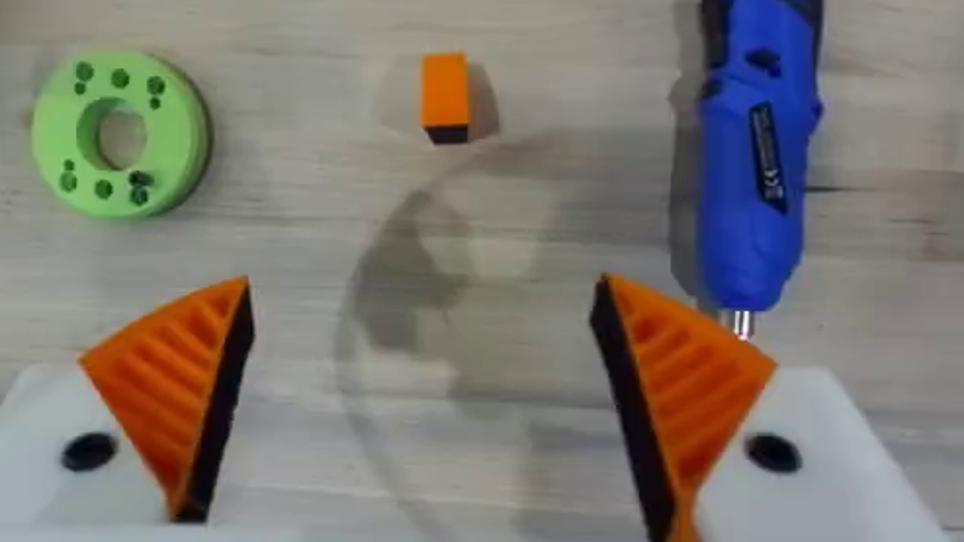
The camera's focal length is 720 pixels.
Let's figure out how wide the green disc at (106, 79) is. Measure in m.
About 0.092 metres.

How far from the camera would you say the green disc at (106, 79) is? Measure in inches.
About 14.4 inches.

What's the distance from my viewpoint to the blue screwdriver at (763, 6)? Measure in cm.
About 32.5 centimetres.

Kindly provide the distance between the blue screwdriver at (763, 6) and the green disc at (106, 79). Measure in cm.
About 32.0 centimetres.

